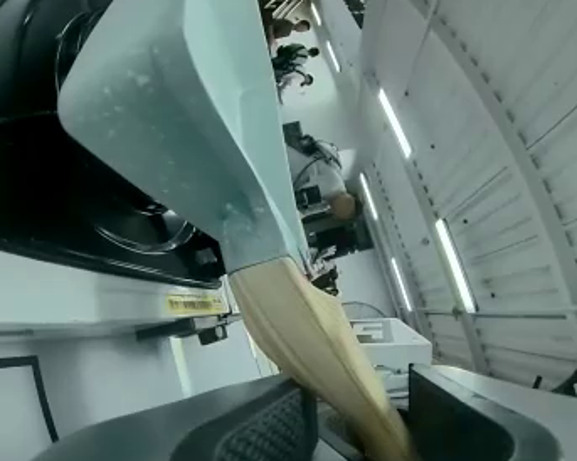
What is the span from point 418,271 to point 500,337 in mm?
2062

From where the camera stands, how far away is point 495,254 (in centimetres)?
216.2

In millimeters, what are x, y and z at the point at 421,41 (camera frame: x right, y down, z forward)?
(1379, -2240, 2279)

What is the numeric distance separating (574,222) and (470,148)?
4.535 feet

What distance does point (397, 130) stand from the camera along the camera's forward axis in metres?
3.095

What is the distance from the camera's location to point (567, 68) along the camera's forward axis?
85.5cm

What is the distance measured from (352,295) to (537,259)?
3315 millimetres

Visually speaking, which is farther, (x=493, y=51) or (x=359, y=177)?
(x=359, y=177)

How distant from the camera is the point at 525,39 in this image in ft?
3.613

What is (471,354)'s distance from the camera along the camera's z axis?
8.882 feet

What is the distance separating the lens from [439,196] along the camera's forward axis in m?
3.114

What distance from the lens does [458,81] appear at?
6.683 ft

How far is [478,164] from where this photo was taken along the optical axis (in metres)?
2.128

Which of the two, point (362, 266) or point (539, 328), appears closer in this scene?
point (539, 328)

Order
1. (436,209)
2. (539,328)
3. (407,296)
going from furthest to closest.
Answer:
(407,296) → (436,209) → (539,328)

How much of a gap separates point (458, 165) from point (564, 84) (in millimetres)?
1608

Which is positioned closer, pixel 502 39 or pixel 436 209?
pixel 502 39

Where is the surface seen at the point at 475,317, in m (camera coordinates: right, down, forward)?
(2.508, 1.221, 2.745)

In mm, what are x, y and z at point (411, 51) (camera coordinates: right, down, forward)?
(1391, -2300, 2566)

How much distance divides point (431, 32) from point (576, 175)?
80.58 inches

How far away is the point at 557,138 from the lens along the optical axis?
111.9cm

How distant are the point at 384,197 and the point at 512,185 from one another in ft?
9.484

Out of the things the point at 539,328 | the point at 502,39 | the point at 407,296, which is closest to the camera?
the point at 502,39
